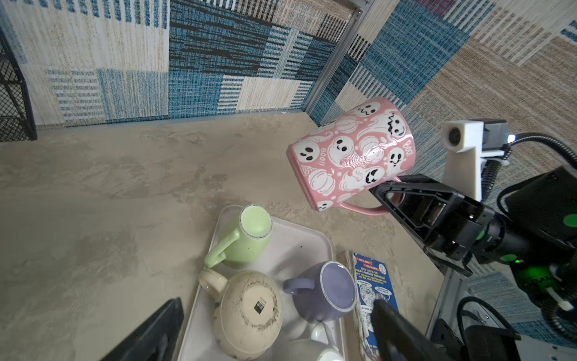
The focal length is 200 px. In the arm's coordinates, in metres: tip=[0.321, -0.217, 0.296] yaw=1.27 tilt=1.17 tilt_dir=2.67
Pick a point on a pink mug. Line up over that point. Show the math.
Pink mug: at (355, 153)
Spot straight below the gripper: (202, 331)
Offset right in the image ≈ 0.091 m
Offset up in the image ≈ 0.122 m
Image right, in the arm's axes = (cos(yaw), sin(yaw)) = (cos(1.27), sin(1.27)) = (0.296, 0.955)
Image up, in the arm's axes = (-sin(yaw), cos(yaw)) = (-0.955, 0.296)
Move = offset right × image right + offset up × image up = 0.091 × (0.296, 0.955) + 0.122 × (-0.955, 0.296) = (-0.090, 0.123) m
Target = tip + move = (0.321, -0.217) + (-0.090, 0.123) = (0.231, -0.094) m
Distance to move = √((-0.090)² + 0.123²) = 0.152 m
Lined up before the move (within 0.02 m)? 0.152 ≥ 0.02, so no
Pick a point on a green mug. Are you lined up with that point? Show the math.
Green mug: at (239, 248)
Spot straight below the gripper: (202, 331)
Offset right in the image ≈ 0.028 m
Offset up in the image ≈ 0.097 m
Image right, in the arm's axes = (cos(yaw), sin(yaw)) = (cos(1.27), sin(1.27)) = (0.296, 0.955)
Image up, in the arm's axes = (-sin(yaw), cos(yaw)) = (-0.955, 0.296)
Move = offset right × image right + offset up × image up = 0.028 × (0.296, 0.955) + 0.097 × (-0.955, 0.296) = (-0.084, 0.055) m
Target = tip + move = (0.321, -0.217) + (-0.084, 0.055) = (0.237, -0.162) m
Distance to move = √((-0.084)² + 0.055²) = 0.100 m
Lined up (within 0.02 m)? 0.100 ≥ 0.02, so no
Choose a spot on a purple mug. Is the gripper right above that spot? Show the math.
Purple mug: at (323, 290)
Spot straight below the gripper: (202, 331)
Offset right in the image ≈ 0.168 m
Offset up in the image ≈ 0.048 m
Image right, in the arm's axes = (cos(yaw), sin(yaw)) = (cos(1.27), sin(1.27)) = (0.296, 0.955)
Image up, in the arm's axes = (-sin(yaw), cos(yaw)) = (-0.955, 0.296)
Move = offset right × image right + offset up × image up = 0.168 × (0.296, 0.955) + 0.048 × (-0.955, 0.296) = (0.004, 0.175) m
Target = tip + move = (0.321, -0.217) + (0.004, 0.175) = (0.325, -0.042) m
Distance to move = √(0.004² + 0.175²) = 0.175 m
Lined up (within 0.02 m)? 0.175 ≥ 0.02, so no
